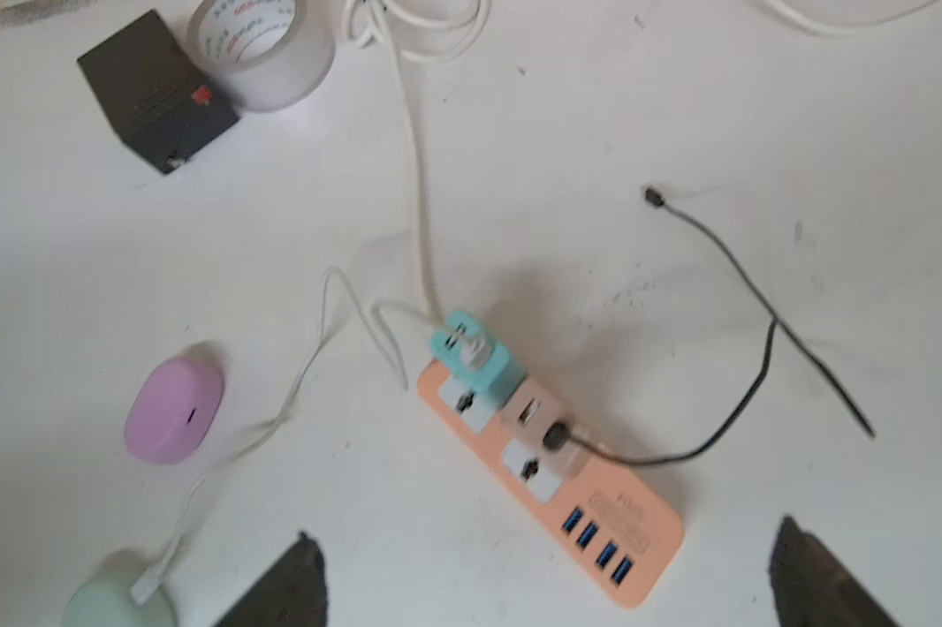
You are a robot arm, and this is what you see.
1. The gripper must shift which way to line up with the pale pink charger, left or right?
Left
